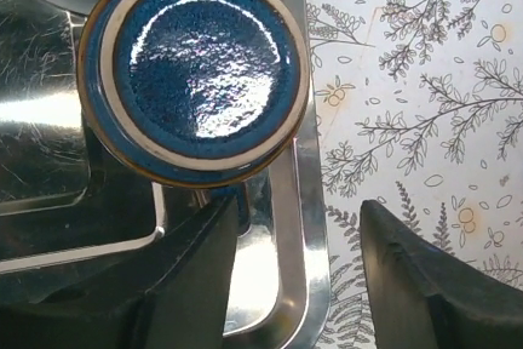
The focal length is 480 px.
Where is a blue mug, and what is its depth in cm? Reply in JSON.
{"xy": [194, 72], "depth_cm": 11.3}
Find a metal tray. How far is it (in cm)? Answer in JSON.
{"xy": [24, 193], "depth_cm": 17.5}
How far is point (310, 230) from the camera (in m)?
0.202
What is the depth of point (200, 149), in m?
0.115
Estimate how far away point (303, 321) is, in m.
0.203
